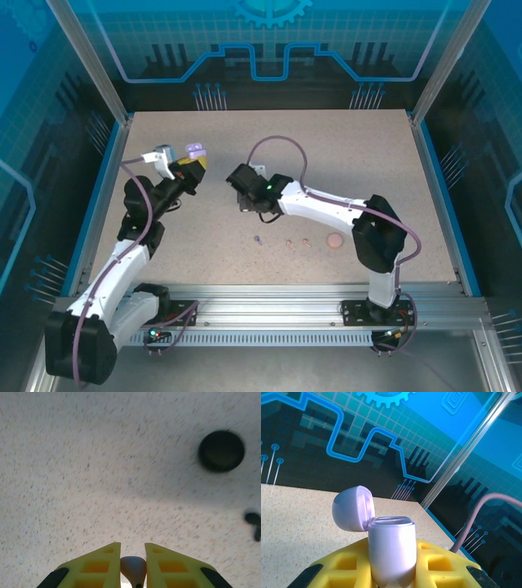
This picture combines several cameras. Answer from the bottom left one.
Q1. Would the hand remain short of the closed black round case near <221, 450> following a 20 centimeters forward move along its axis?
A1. No.

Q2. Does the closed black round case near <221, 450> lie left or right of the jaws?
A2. right

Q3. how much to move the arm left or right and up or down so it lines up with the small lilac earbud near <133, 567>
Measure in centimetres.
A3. 0.0 to the right, 0.6 down

